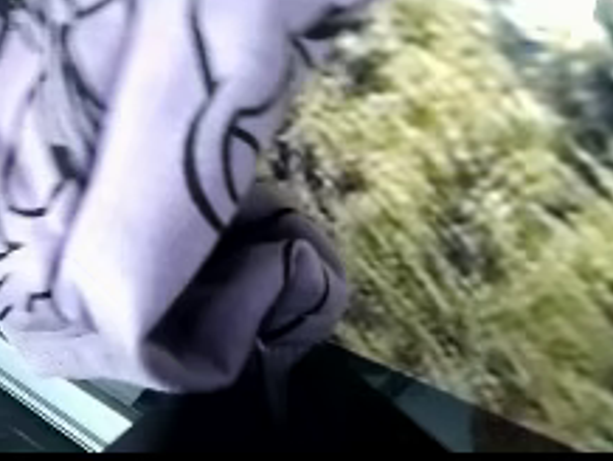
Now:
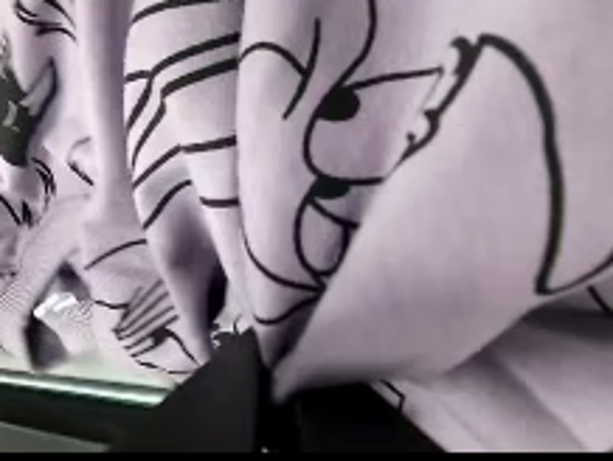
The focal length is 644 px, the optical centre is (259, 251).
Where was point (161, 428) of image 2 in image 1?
on the gripper
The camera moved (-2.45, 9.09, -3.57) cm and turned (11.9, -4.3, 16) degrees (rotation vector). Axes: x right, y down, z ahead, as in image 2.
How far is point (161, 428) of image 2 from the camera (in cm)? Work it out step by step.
Match in image 1: it moves with the camera, so can't triangulate
Estimated depth ≈ 12.8 cm
